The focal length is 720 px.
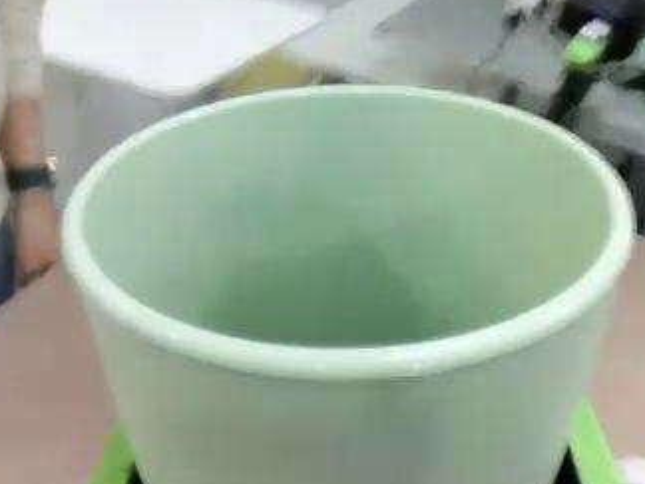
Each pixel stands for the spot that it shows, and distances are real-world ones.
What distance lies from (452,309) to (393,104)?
0.040 meters

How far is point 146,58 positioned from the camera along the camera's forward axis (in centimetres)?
112.8

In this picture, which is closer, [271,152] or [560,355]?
[560,355]

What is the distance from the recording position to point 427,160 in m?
0.126

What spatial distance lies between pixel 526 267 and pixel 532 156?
19 millimetres

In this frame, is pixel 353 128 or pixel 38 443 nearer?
pixel 353 128

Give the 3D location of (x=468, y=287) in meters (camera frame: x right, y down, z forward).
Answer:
(0.027, 0.009, 0.131)

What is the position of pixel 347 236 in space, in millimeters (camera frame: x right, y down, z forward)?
(5, -1, 136)

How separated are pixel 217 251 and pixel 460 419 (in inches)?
2.56

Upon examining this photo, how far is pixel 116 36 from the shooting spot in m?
1.194

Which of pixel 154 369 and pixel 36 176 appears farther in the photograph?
pixel 36 176

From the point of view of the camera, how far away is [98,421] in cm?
51.7

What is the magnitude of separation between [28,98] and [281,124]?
67.7cm

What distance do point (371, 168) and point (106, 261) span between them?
52 millimetres

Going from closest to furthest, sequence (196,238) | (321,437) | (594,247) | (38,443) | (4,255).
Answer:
(321,437) → (594,247) → (196,238) → (38,443) → (4,255)

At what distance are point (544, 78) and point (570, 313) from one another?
5.703ft

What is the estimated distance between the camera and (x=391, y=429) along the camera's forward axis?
0.242 ft

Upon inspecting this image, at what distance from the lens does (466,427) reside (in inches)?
3.02

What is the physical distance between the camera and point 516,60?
1.766m

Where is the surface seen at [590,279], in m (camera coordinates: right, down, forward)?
(0.031, 0.005, 0.079)

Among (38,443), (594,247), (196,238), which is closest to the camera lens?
(594,247)

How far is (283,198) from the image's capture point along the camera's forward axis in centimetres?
13.0

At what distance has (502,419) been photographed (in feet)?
0.259
